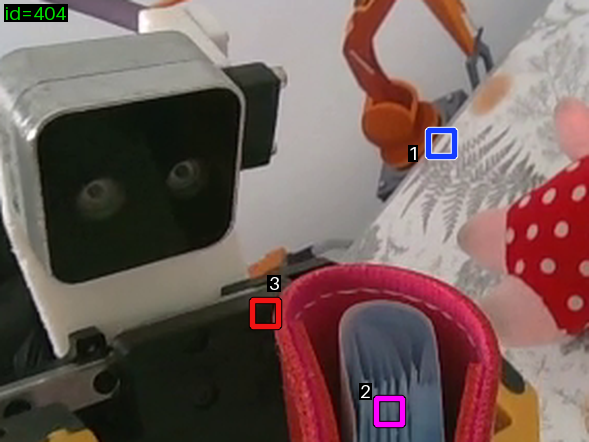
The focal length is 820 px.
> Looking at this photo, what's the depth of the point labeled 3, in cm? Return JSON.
{"value_cm": 19.6}
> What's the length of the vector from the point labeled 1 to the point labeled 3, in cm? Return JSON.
{"value_cm": 50.0}
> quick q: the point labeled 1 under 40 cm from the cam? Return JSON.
{"value": false}
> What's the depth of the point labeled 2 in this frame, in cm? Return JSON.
{"value_cm": 8.1}
